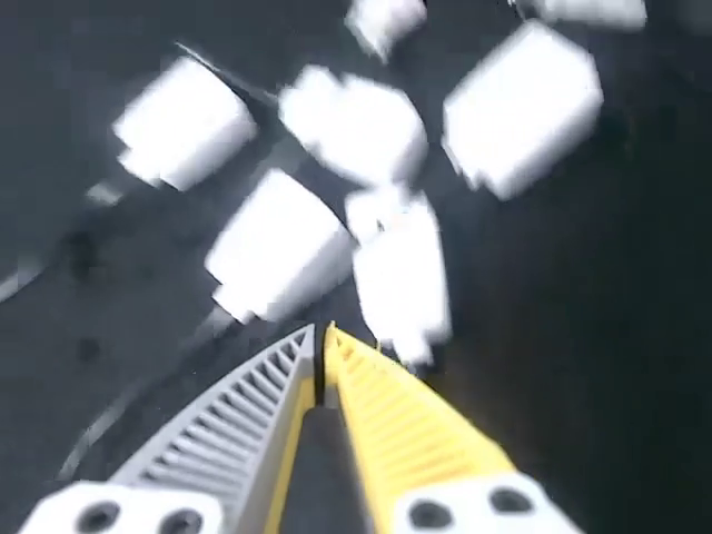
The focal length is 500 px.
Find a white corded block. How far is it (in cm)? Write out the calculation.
Position in the image: (186, 122)
Endpoints: (131, 172), (228, 87)
Size in pixels = √((228 − 131)² + (172 − 87)²) = 129 px
Actual size ≈ 5.9 cm
Distance = focal length × actual size / size in pixels = 500 × 5.9 / 129 = 22.9 cm
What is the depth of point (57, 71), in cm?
29.0
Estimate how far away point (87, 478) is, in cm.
20.8
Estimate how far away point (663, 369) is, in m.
0.17
